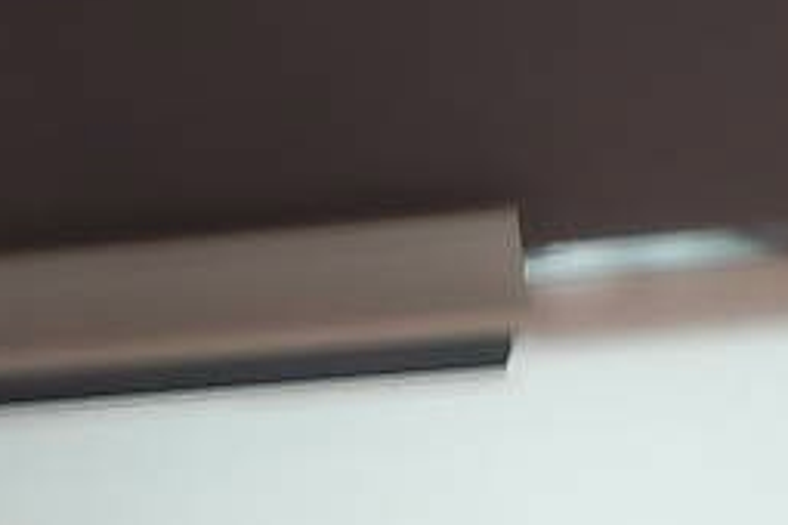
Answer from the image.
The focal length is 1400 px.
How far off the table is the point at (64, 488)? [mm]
Approximately 0 millimetres
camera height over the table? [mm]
Approximately 257 millimetres
